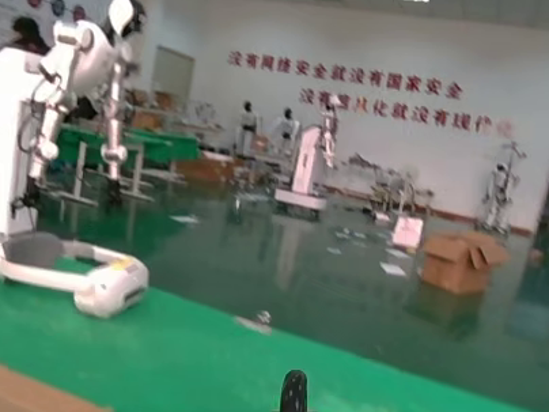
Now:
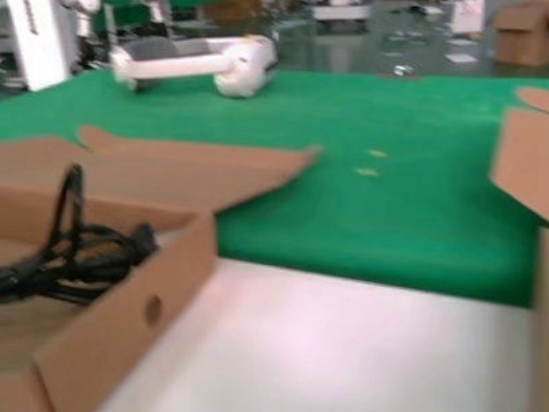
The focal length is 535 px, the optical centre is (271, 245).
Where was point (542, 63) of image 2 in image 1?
[462, 291]
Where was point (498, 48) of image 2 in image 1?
[425, 268]
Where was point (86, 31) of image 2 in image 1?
[37, 174]
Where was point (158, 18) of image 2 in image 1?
[114, 175]
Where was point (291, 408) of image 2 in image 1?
out of view
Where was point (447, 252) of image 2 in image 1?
out of view
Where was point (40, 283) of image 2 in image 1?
out of view
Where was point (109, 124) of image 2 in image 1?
out of view
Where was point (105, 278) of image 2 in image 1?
out of view
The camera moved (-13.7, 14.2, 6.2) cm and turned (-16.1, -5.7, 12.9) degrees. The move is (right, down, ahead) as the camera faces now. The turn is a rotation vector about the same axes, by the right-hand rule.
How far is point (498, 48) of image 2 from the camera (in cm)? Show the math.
Same point in image 1: (425, 268)
Lens distortion: small
Without the rotation = (425, 268) rotated by (16.1, 5.7, -12.9) degrees = (475, 70)
Shift in x = 475 − 498 = -23 px
Pixels from centre = 475 − 271 = 204 px
Depth = (focal length × move right − pixels from centre × move ahead) ÷ shift = (535 × (-13.7) − 204 × 6.2) ÷ (-23) = (-7329.5 − 1264.8) ÷ (-23) = -8594.3 ÷ (-23) = 373.7 cm
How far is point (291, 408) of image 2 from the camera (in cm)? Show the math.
Same point in image 1: out of view, so can't triangulate
Depth ≈ 27.9 cm
